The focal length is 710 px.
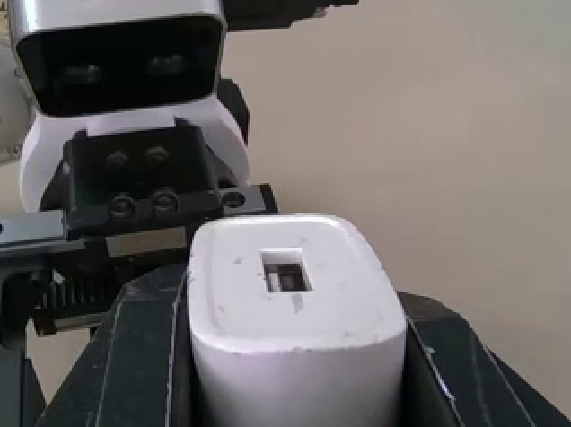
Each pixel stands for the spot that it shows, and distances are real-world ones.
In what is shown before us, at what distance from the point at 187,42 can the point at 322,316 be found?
3.51 inches

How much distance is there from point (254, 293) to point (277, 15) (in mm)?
118

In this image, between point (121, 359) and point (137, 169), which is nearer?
point (121, 359)

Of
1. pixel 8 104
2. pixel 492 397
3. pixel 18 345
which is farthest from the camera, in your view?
pixel 8 104

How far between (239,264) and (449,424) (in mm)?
29

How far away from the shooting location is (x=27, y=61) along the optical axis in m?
0.138

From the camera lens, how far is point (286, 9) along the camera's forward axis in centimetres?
17.6

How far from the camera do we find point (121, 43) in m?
0.140

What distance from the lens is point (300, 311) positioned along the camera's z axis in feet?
0.240

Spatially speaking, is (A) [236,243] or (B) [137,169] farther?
(B) [137,169]

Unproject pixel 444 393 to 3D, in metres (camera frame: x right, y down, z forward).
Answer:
(0.015, 0.017, 0.068)

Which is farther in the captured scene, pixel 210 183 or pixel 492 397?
pixel 210 183

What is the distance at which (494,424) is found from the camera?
0.213 feet

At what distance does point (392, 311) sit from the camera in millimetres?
74

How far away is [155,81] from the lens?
0.525 feet

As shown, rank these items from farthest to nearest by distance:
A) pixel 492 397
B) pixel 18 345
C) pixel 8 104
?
pixel 8 104, pixel 18 345, pixel 492 397

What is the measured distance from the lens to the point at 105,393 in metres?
0.063

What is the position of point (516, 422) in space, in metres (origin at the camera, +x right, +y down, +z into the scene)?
(0.021, 0.019, 0.066)

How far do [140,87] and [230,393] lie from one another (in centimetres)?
10.7

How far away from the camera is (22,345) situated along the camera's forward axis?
14.8cm

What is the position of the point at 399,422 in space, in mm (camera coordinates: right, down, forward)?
(12, 22, 76)
